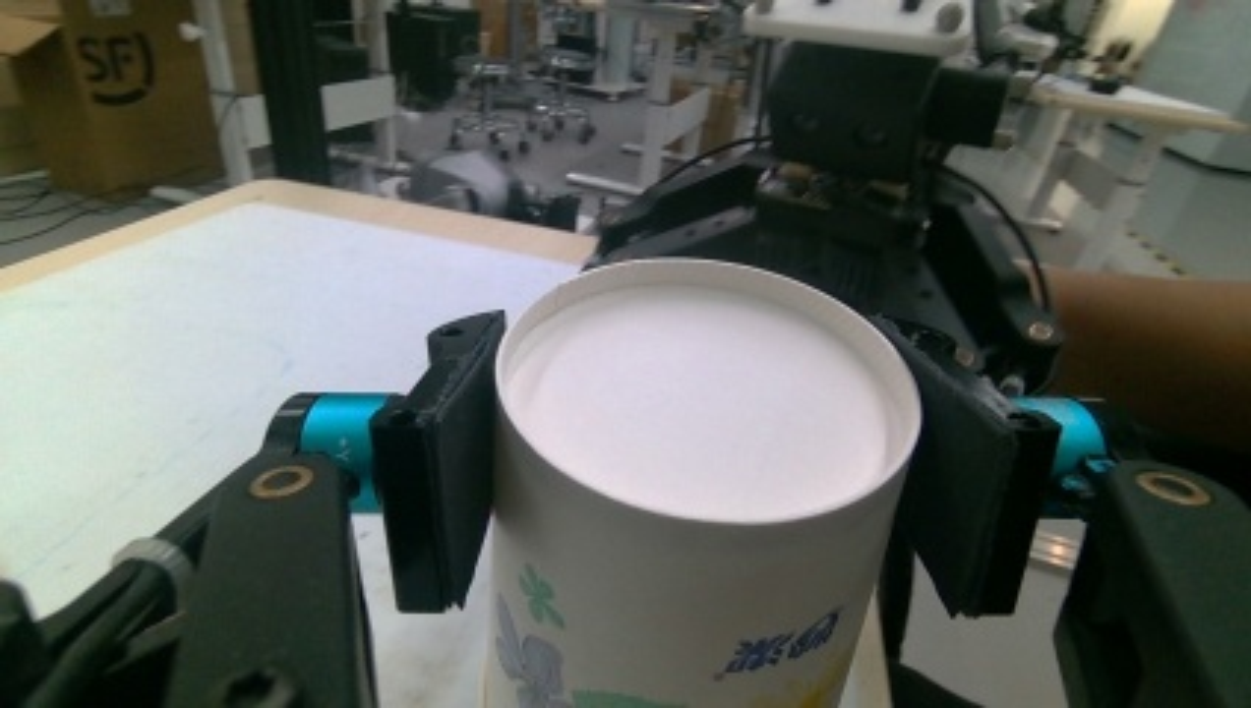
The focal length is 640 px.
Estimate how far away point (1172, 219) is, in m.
3.554
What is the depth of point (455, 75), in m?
3.967
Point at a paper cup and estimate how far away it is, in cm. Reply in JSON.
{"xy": [709, 420], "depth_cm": 8.4}
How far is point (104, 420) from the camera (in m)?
0.302
